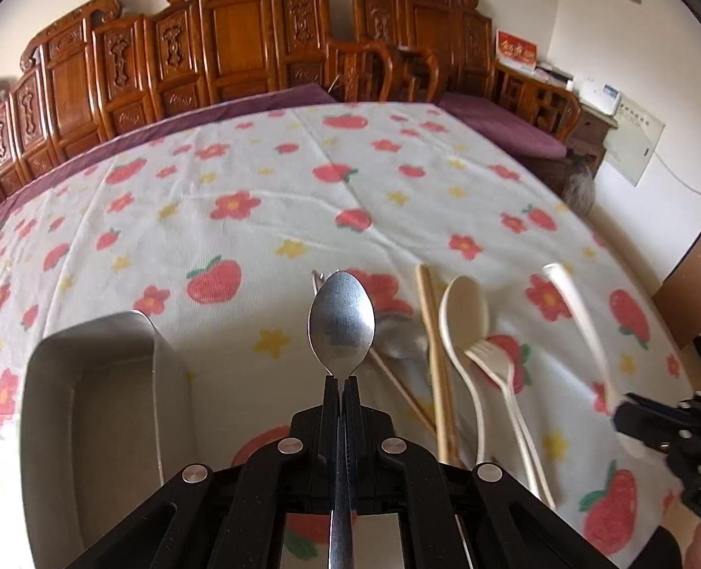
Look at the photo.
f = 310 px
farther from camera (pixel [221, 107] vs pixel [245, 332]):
pixel [221, 107]
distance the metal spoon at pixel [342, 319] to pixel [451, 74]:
1457 millimeters
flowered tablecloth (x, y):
[252, 190]
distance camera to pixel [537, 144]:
812 millimeters
